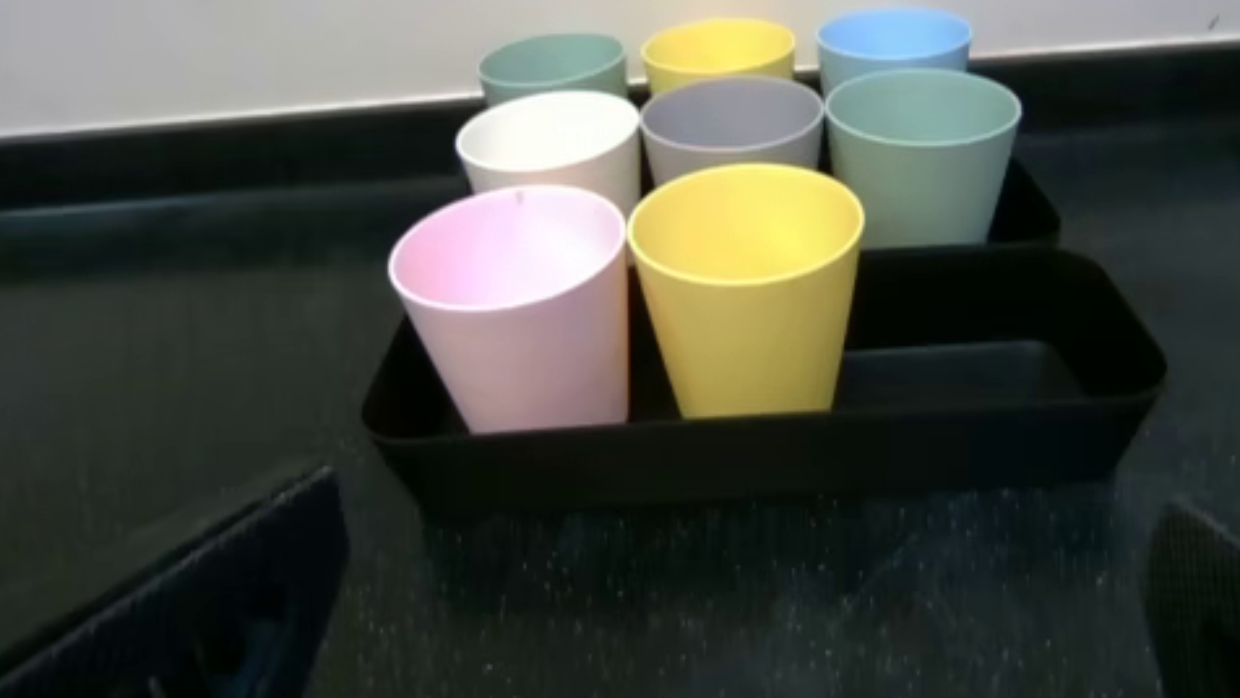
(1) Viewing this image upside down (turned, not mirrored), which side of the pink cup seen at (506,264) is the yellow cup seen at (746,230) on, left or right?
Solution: left
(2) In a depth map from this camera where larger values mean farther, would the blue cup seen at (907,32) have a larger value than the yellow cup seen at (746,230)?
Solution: yes
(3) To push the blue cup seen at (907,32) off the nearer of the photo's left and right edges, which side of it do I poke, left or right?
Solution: left
